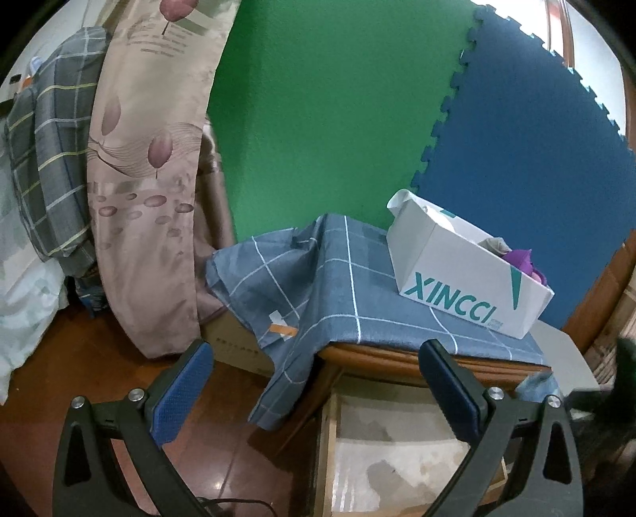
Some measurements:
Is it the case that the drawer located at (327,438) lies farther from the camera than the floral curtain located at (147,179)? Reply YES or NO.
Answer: NO
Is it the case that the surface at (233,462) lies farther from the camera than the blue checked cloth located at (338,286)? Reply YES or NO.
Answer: YES
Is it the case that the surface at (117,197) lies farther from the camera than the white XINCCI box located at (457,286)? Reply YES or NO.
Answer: YES
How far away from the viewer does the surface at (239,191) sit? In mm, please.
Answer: approximately 622 mm
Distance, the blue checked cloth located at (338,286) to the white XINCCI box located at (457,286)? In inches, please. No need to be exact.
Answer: approximately 7 in
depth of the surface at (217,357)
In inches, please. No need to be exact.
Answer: approximately 25 in
